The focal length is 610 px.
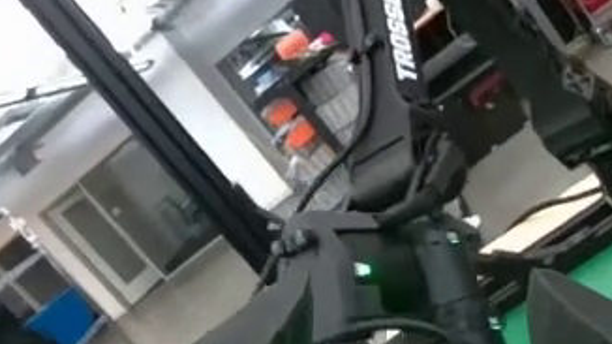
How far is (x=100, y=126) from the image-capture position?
4740 millimetres

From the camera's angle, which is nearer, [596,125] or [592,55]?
[596,125]

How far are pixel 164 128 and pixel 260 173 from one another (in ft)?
13.678

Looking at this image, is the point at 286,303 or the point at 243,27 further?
the point at 243,27

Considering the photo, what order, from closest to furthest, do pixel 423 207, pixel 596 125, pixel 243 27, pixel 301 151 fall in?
pixel 423 207
pixel 596 125
pixel 301 151
pixel 243 27

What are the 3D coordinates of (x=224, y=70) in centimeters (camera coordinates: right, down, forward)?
(-60.6, -76.3, 470.4)

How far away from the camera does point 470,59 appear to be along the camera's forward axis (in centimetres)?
378.9

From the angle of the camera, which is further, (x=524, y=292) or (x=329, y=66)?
(x=329, y=66)

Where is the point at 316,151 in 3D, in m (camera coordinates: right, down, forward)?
(0.048, -0.084, 2.545)

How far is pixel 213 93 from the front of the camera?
4741 mm

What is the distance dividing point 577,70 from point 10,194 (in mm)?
4838

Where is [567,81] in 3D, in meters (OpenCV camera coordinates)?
(0.252, -0.086, 0.566)

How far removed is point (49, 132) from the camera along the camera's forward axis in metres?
4.758

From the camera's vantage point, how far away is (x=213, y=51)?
470.3 centimetres

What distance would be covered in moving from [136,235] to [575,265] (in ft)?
15.002

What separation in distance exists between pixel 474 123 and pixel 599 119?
3.202 meters

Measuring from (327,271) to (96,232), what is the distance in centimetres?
480.8

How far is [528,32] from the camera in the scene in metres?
0.554

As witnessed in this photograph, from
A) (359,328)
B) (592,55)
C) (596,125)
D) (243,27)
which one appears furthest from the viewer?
(243,27)

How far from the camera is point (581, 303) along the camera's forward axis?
8.6 centimetres

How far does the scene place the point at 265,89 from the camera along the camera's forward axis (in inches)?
100.09

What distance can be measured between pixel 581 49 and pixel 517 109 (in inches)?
26.78

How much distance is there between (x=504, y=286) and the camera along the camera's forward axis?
63.8cm
